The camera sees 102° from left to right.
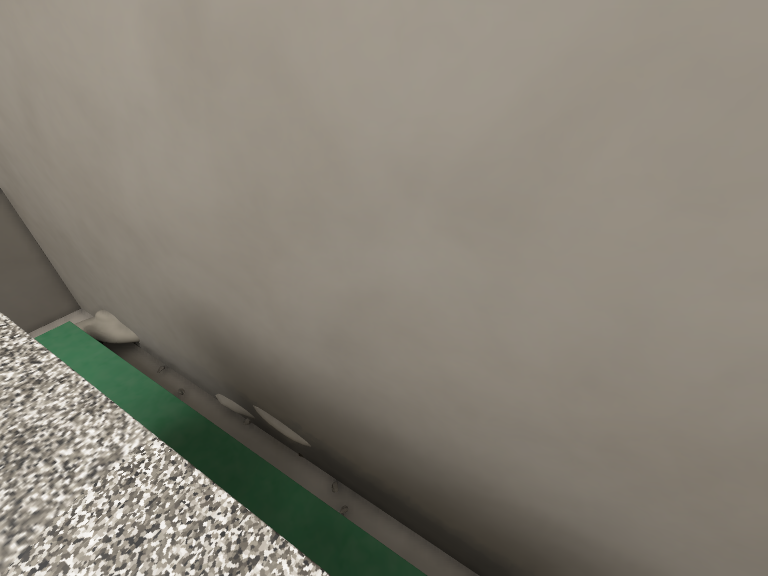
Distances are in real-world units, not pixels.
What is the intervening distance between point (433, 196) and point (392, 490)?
0.891 meters

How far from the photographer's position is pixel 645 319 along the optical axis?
13.87 inches

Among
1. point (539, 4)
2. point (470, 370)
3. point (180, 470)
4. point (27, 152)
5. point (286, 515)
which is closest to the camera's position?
point (539, 4)

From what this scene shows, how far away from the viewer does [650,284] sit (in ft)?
1.090

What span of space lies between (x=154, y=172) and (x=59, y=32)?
0.892ft

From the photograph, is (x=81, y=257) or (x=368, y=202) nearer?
(x=368, y=202)

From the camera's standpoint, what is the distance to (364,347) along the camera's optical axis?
0.631m

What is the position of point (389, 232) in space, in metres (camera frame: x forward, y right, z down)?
(0.459, 0.008, -0.082)

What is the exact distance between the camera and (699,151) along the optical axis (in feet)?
0.868

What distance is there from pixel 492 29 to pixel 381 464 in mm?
941

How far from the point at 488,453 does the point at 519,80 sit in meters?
0.617

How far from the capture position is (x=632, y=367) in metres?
0.388

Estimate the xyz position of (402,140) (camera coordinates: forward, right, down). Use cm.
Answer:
(38.0, 2.3, -18.0)

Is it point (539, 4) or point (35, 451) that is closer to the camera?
point (539, 4)

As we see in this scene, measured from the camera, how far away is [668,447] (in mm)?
420

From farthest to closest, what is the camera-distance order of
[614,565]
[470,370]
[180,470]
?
[614,565] > [470,370] > [180,470]

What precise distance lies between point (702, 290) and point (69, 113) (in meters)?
1.185

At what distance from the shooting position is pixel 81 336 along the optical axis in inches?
50.31

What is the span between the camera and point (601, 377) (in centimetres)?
41.5

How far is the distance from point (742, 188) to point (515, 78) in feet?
0.705

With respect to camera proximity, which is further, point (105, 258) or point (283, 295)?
point (105, 258)

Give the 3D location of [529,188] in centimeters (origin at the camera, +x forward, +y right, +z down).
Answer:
(34.1, 15.9, -10.9)

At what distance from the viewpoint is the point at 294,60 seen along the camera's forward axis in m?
0.394
